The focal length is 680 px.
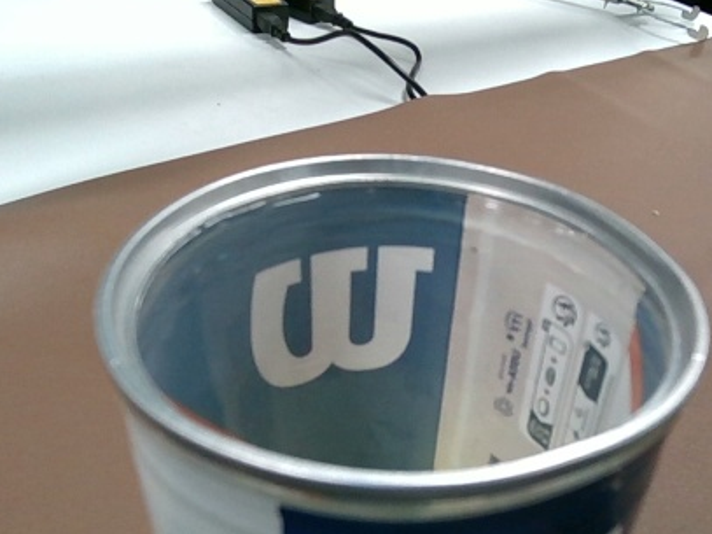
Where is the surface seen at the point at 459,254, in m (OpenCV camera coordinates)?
(0.021, -0.002, 0.135)

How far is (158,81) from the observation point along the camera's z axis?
636mm

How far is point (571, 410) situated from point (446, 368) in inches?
1.14

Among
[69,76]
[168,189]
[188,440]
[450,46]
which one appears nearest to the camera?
[188,440]

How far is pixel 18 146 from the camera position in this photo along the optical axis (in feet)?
1.722

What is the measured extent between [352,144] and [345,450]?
16.71 inches

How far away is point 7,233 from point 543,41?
0.646m

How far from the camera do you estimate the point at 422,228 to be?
0.134m

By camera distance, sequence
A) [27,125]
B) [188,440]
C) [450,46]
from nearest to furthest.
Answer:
1. [188,440]
2. [27,125]
3. [450,46]

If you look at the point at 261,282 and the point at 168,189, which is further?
the point at 168,189

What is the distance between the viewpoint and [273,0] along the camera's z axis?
756 millimetres

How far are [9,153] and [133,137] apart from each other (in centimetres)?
8.4

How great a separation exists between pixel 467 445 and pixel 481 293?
0.037 m

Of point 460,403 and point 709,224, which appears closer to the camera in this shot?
point 460,403

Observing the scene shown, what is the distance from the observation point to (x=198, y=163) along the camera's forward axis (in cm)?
51.0

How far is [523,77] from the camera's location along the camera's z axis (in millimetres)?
726

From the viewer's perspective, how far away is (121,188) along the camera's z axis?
18.73 inches

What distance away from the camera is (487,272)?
0.134 m

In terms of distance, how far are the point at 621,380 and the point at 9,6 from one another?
31.28 inches

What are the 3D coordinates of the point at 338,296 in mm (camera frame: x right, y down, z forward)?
(-3, 6, 138)

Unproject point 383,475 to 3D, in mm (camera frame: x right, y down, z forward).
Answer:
(3, 22, 72)

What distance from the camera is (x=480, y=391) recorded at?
14.3cm

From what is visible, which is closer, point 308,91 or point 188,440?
point 188,440
